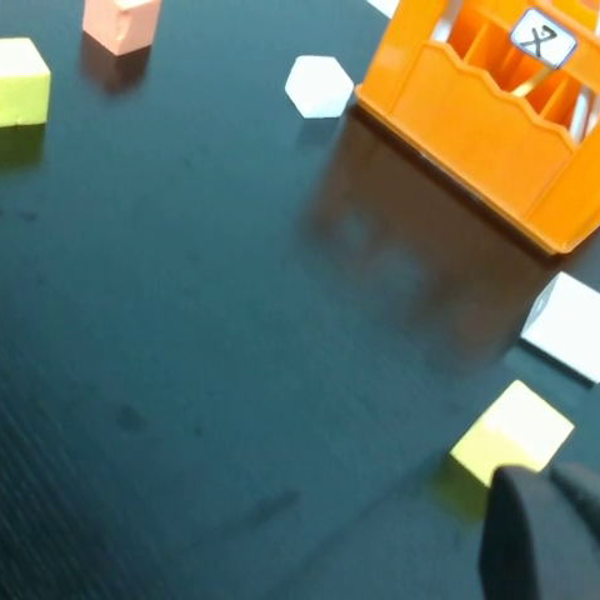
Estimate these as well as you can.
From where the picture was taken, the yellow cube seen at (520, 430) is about 0.355 m away.
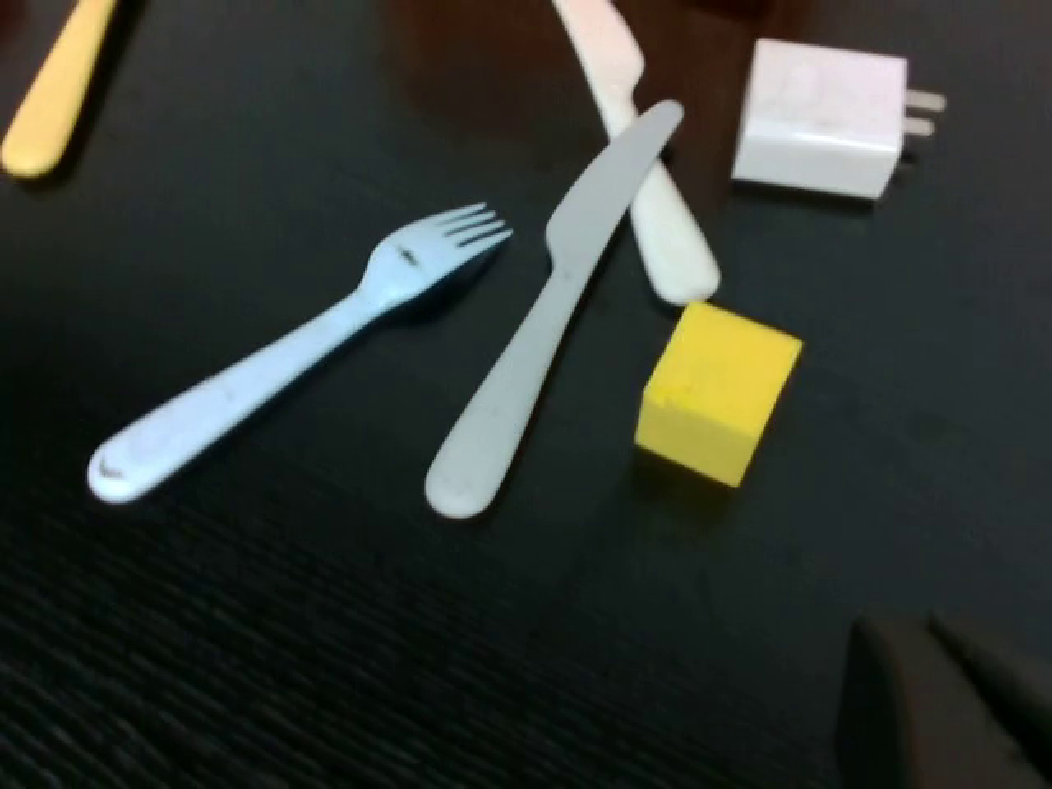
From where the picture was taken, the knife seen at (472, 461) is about 0.303 m away.
